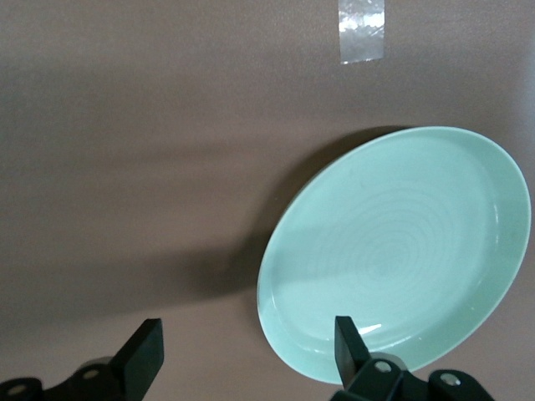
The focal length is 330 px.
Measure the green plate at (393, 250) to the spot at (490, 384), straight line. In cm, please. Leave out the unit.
22.5
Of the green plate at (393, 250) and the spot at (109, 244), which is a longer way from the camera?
green plate at (393, 250)
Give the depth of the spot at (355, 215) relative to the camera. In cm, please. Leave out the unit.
19.7
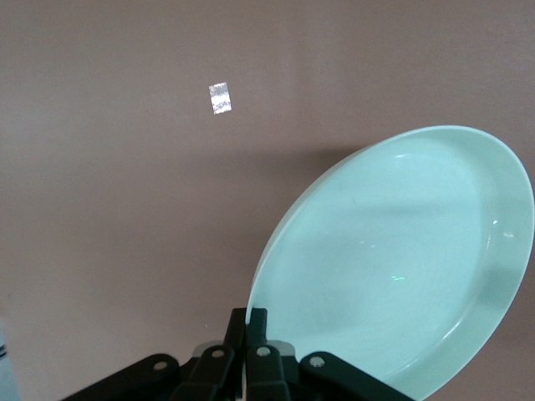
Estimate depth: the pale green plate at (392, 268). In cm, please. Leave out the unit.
18.2
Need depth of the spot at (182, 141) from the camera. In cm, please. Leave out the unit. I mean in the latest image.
38.7
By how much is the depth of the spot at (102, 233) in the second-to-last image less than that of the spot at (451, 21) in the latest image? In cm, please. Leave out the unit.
8.1
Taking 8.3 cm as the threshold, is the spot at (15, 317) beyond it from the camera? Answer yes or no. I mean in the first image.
yes
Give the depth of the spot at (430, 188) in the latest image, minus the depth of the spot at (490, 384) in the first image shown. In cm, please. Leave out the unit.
-15.0
